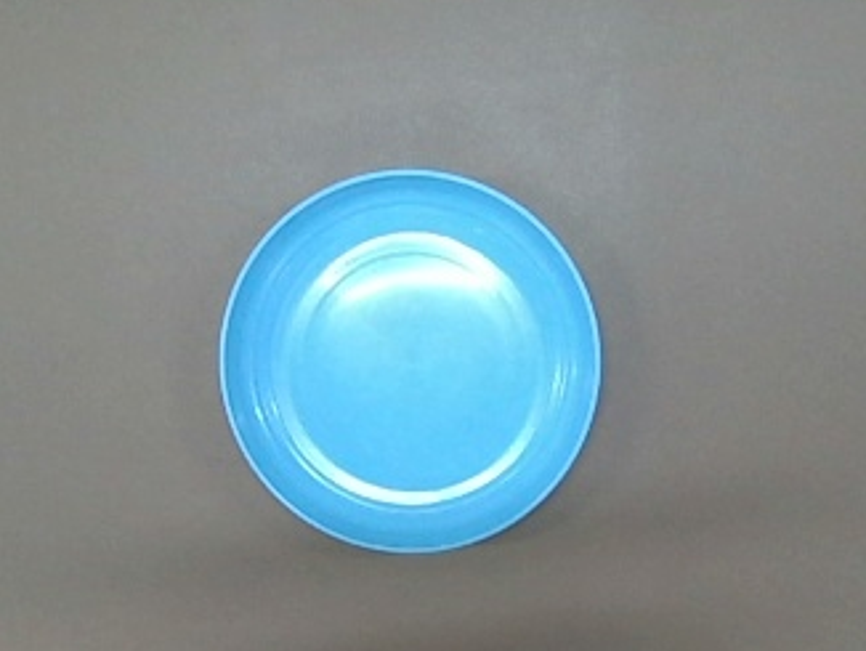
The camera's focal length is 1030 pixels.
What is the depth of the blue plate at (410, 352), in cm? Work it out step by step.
Actual size ≈ 19.8 cm
Opposite edges: (410, 171), (410, 551)
Apparent size = 551 - 171 = 380 px
Depth = focal length · actual size / apparent size = 1030 · 19.8 / 380 = 53.7 cm
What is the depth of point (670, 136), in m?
0.533
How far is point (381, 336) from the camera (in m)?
0.548
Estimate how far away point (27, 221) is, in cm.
55.3
